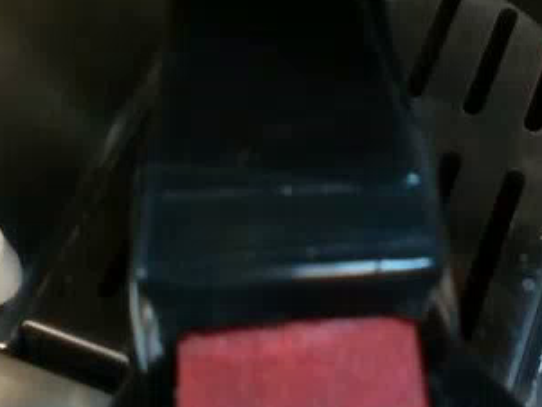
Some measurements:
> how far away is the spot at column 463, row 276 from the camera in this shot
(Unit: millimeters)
Close to 251 millimeters.
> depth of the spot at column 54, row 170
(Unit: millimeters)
Maybe 256 millimeters.
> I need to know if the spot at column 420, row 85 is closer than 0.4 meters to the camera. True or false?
true
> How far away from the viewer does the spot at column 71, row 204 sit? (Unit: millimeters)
Close to 266 millimeters.
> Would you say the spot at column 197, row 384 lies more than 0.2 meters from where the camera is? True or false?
false
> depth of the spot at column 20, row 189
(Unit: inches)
The spot at column 20, row 189 sits about 9.6 inches away.
